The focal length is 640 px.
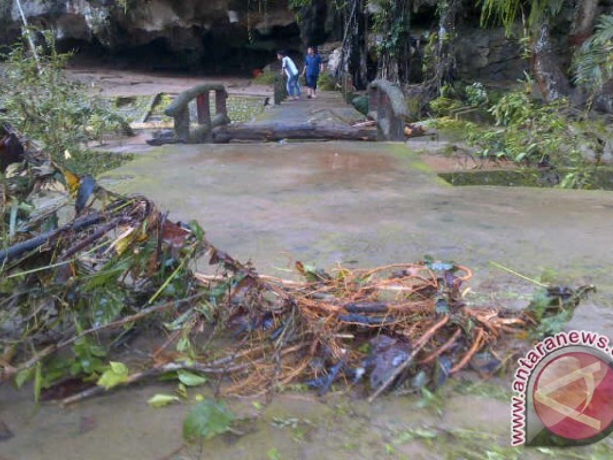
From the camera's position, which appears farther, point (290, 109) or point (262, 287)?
point (290, 109)

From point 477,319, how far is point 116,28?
2069 cm

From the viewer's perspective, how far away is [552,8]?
7482 mm

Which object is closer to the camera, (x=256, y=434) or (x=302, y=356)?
(x=256, y=434)

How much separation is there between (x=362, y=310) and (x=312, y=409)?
424mm

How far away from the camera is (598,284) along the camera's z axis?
109 inches

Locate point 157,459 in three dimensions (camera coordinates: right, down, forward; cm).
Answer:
(-38, 59, 164)

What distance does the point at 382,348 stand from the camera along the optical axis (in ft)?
6.62

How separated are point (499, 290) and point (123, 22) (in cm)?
1985

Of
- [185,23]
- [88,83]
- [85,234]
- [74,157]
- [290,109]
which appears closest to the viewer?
[85,234]

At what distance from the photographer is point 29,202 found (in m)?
2.15

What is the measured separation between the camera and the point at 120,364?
1886 mm

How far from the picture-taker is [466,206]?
4.18m

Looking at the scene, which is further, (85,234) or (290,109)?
(290,109)

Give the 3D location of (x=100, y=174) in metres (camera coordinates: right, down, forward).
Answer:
(-1.77, -0.48, 5.47)

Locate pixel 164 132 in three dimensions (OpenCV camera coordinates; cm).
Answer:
(-216, -148, 963)

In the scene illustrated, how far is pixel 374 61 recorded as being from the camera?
1531 cm

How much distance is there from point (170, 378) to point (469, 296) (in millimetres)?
1290

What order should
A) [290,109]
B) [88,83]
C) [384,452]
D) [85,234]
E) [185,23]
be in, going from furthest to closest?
[185,23] > [88,83] > [290,109] > [85,234] > [384,452]

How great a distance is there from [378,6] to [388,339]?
1230 cm

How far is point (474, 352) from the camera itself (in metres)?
2.06

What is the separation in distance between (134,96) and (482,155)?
12.1m

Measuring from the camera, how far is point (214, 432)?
1647mm
